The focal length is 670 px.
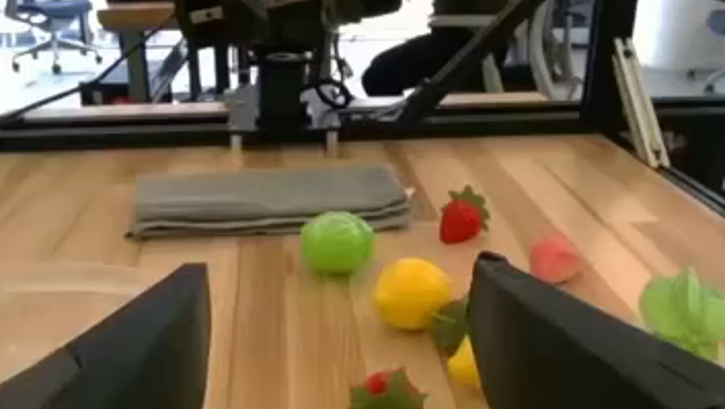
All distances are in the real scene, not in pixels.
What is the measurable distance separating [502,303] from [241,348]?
0.33 m

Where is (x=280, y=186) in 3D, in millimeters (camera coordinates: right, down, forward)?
(-76, -17, 604)

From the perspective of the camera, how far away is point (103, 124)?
0.75 metres

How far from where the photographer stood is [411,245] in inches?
20.79

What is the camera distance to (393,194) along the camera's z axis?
0.59m

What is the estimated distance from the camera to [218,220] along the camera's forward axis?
0.54m

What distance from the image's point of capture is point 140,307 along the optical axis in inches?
3.34

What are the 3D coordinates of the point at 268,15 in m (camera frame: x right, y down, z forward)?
(-0.084, -0.166, 0.572)

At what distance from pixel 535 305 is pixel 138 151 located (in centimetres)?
69.4

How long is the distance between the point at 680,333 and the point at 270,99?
1.594 feet

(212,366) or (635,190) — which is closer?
(212,366)

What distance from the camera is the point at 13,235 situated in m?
0.53

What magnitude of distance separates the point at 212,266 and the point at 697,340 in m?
0.31

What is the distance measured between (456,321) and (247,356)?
0.12m

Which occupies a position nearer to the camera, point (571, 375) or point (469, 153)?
point (571, 375)

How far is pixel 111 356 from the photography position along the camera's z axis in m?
0.07

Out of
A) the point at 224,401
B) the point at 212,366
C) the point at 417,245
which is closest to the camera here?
the point at 224,401

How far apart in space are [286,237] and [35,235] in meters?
0.21

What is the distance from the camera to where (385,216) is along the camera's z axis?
22.24 inches

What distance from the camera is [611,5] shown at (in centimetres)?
75.2

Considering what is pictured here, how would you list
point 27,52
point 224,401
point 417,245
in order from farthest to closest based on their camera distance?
point 27,52 → point 417,245 → point 224,401

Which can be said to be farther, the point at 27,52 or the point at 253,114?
the point at 27,52

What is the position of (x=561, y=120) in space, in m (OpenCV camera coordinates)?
(0.224, -0.097, 0.791)
